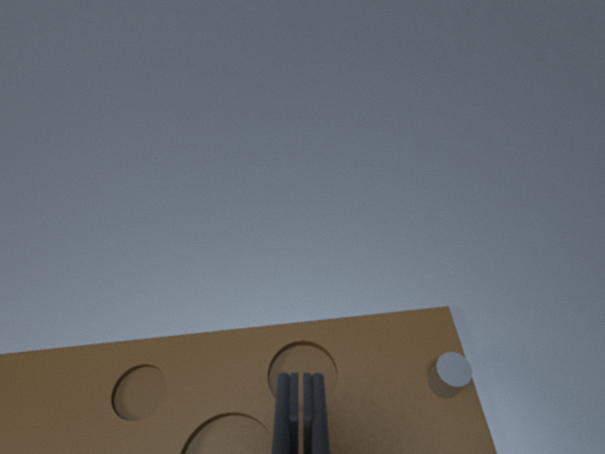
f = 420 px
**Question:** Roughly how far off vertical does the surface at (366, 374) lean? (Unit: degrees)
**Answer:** 90

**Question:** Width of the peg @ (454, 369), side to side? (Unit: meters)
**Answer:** 0.013

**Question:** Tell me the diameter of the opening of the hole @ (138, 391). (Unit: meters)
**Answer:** 0.023

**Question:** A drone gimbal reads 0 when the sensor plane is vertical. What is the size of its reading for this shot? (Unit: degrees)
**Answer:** 54

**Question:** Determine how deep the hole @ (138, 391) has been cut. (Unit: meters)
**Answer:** 0.004

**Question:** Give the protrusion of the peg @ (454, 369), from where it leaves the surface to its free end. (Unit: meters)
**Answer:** 0.017

